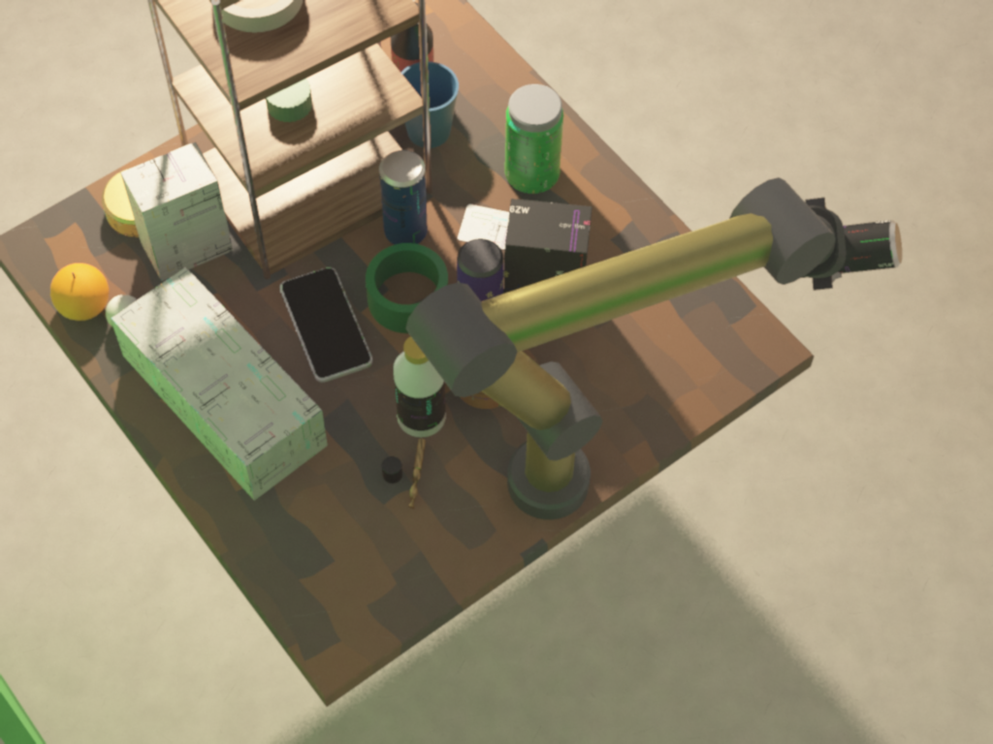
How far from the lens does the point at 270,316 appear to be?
210.2cm

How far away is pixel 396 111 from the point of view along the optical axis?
2038 mm

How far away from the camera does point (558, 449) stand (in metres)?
1.828

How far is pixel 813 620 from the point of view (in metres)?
2.833

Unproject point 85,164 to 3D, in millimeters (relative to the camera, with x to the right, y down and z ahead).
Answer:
(-757, -384, 3262)

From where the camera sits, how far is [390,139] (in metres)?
2.215

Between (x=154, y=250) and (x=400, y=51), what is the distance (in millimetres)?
392

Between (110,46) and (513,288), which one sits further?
(110,46)

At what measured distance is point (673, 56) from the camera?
3.402 metres

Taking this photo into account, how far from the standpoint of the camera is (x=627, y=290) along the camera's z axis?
5.320 feet

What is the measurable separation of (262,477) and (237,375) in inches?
4.59

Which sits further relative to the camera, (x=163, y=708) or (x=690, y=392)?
(x=163, y=708)

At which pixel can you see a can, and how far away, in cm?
[403, 197], 205.6 cm

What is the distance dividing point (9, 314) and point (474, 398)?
4.488 ft

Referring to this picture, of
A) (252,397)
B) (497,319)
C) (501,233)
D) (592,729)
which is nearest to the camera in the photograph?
(497,319)

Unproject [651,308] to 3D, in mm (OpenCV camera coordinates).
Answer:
(185, -76, 2113)

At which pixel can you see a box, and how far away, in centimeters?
(220, 383), 195.8 centimeters

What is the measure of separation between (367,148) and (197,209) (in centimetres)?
26.1

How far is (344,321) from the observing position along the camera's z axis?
2.091 metres
